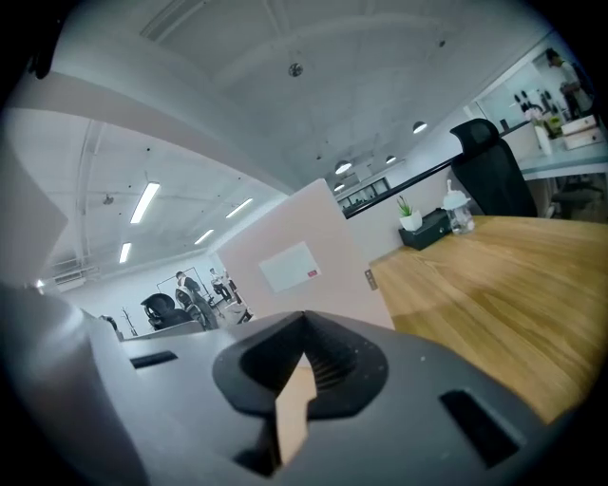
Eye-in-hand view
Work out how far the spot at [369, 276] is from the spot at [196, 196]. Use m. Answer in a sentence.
The actual distance between the spot at [369, 276] and the spot at [196, 196] is close to 4.593 meters.
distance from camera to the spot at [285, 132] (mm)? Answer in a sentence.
The spot at [285, 132] lies at roughly 2896 millimeters from the camera.
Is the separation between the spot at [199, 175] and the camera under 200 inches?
Yes.
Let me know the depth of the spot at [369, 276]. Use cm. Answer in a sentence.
The spot at [369, 276] lies at roughly 19.6 centimeters from the camera.
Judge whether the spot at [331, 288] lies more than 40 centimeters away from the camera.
No.
